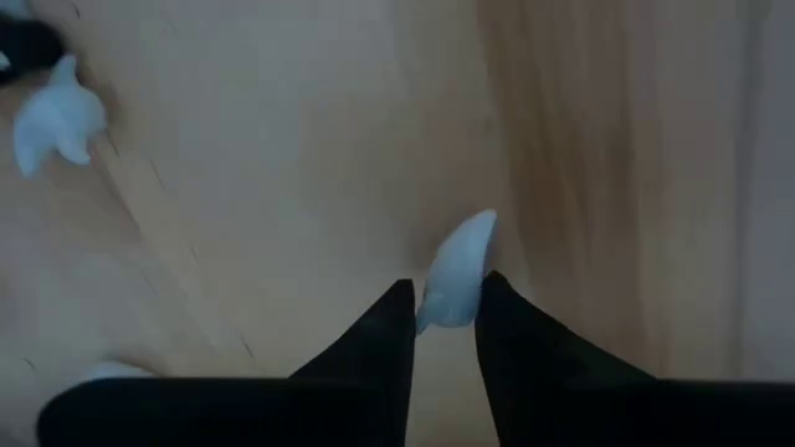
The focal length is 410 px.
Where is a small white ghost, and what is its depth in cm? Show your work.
Pixel: (451, 297)
Endpoints: (443, 325), (475, 215)
Span in the image = √((475 - 443)² + (325 - 215)²) = 115 px
Physical span ≈ 3.1 cm
Depth = focal length × physical span / span in the image = 410 × 3.1 / 115 = 11.1 cm
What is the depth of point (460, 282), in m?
0.107
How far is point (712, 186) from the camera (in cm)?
9.5
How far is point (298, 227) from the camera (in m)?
0.116
